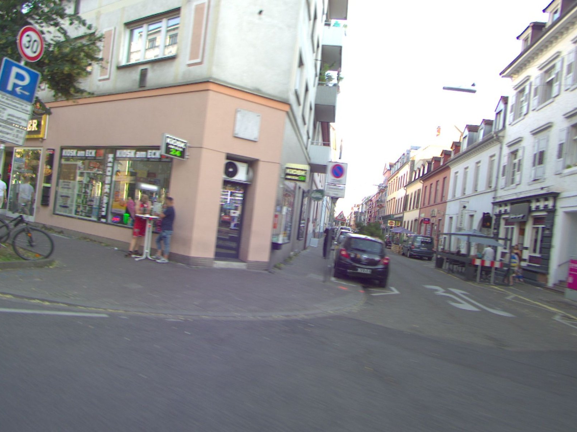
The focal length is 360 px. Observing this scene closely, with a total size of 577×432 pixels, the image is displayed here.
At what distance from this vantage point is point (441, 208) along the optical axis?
113ft

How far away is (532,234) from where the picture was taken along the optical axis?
60.4 ft

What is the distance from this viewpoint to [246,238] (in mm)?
9950

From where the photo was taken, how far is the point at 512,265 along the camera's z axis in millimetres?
16536

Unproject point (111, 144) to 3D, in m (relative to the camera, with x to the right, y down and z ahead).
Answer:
(-5.41, -2.09, 10.93)

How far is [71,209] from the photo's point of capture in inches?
470

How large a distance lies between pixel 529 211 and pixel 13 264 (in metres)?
21.2

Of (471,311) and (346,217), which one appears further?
(346,217)

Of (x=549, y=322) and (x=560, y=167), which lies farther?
(x=560, y=167)

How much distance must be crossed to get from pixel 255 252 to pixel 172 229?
223cm

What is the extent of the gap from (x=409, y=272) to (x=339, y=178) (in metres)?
8.52

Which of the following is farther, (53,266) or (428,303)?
(428,303)

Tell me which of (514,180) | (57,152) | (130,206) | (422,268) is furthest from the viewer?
(514,180)

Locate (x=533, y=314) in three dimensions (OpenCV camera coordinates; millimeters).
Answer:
(6593, 2571, 9526)

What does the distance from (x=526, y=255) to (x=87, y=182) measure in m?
20.4

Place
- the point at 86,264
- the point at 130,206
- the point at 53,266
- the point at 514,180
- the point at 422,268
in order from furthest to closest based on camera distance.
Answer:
1. the point at 514,180
2. the point at 422,268
3. the point at 130,206
4. the point at 86,264
5. the point at 53,266

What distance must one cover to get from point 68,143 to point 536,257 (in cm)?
2105

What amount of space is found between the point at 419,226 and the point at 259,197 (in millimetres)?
37209

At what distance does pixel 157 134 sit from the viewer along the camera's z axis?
9.88m

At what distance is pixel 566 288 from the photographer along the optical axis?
14.9 metres

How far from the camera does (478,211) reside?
83.2 feet

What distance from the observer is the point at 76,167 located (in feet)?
39.3

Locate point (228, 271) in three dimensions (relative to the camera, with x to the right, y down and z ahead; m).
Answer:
(-1.54, 1.37, 9.00)
